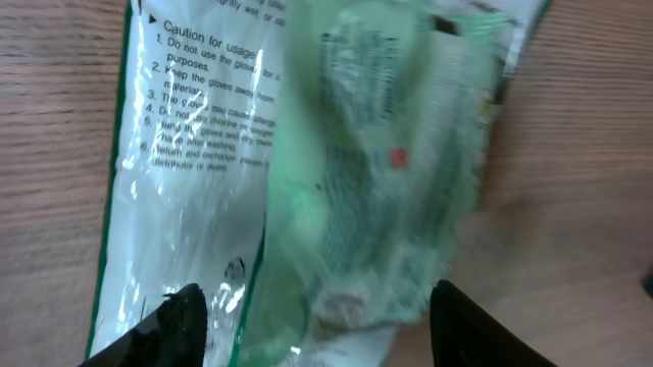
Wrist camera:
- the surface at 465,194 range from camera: 10 centimeters
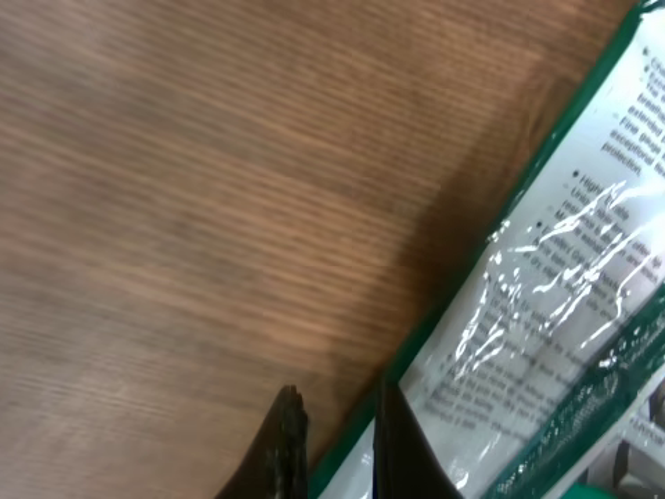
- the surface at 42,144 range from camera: 11 centimeters
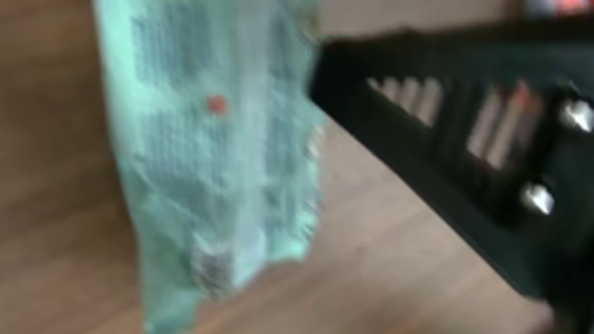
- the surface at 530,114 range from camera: 14 centimeters
